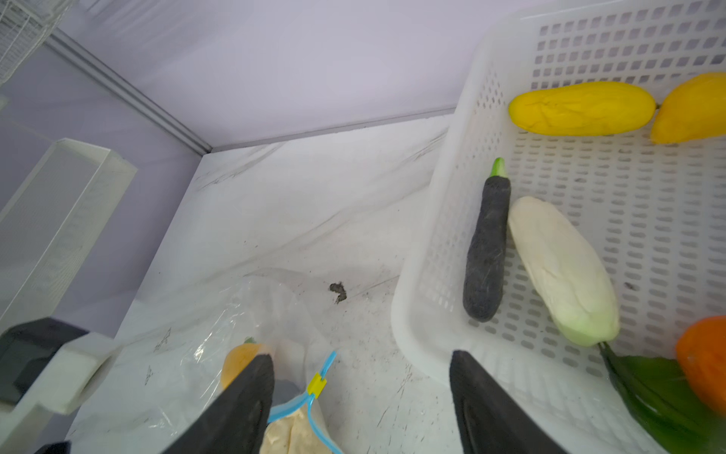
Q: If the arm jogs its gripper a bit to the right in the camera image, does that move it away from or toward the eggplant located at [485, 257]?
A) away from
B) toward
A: B
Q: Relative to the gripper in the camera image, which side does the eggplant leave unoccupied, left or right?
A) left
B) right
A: A
